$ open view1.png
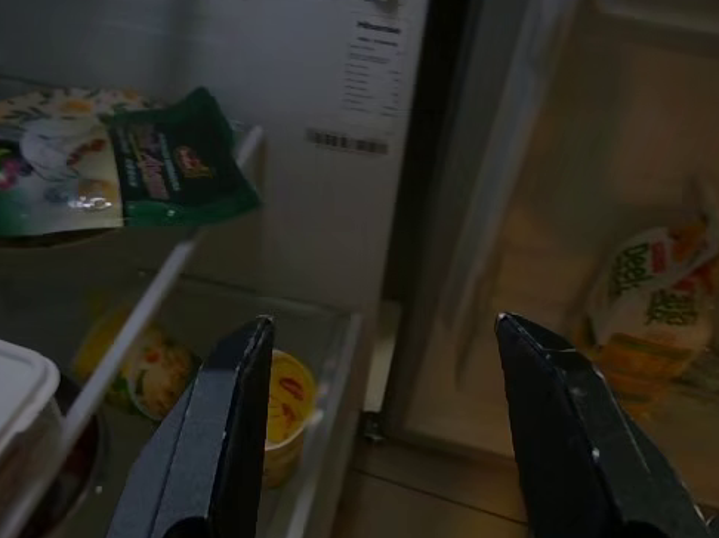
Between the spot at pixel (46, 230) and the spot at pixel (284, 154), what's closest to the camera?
the spot at pixel (46, 230)
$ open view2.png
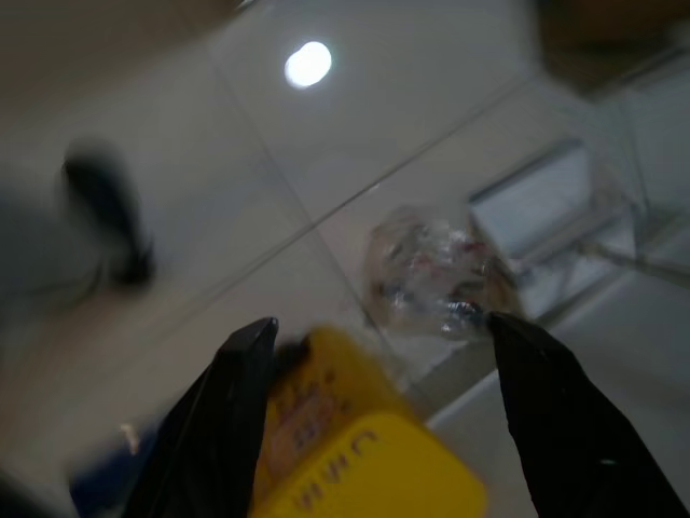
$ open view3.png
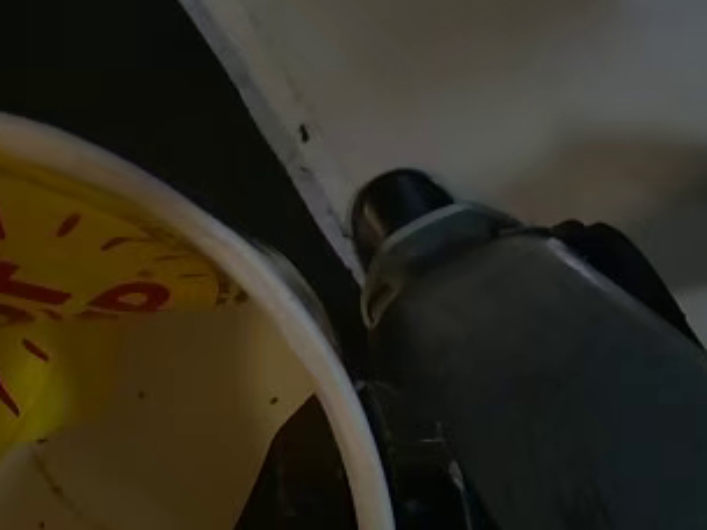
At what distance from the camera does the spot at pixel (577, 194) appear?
about 600mm
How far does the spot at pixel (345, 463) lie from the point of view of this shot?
about 77mm
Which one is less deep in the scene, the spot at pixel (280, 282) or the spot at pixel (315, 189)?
the spot at pixel (280, 282)
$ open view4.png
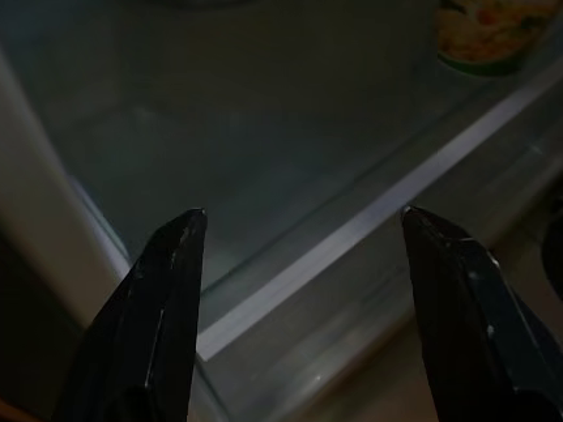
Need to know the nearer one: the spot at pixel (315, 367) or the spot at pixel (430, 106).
the spot at pixel (430, 106)
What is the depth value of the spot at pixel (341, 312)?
about 435mm
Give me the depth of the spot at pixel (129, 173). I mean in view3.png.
about 68mm
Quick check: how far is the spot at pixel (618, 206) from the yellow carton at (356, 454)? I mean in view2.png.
about 699mm
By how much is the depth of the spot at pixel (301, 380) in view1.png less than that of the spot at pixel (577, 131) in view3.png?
147mm
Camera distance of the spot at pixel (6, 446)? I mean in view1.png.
about 233mm
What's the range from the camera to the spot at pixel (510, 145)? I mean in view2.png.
about 791mm
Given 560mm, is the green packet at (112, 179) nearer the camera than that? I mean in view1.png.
yes
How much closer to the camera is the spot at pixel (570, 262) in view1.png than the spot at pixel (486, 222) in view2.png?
256mm
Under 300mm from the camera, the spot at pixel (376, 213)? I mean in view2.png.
no
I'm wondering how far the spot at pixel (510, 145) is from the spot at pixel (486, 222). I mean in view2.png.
about 162mm
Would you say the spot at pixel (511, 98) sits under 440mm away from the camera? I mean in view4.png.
yes
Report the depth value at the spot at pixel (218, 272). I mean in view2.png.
about 659mm
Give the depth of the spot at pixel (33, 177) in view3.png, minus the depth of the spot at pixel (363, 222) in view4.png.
-202mm
